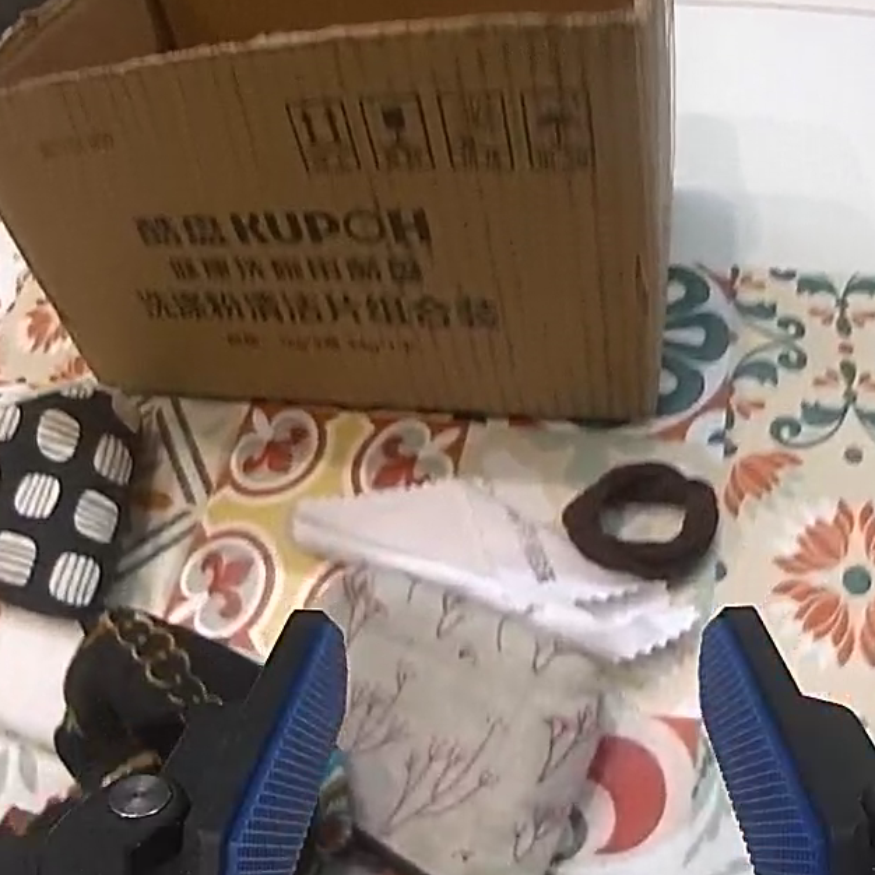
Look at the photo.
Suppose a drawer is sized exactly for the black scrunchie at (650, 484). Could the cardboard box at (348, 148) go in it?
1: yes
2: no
2
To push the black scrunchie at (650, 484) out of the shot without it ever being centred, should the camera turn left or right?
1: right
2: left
2
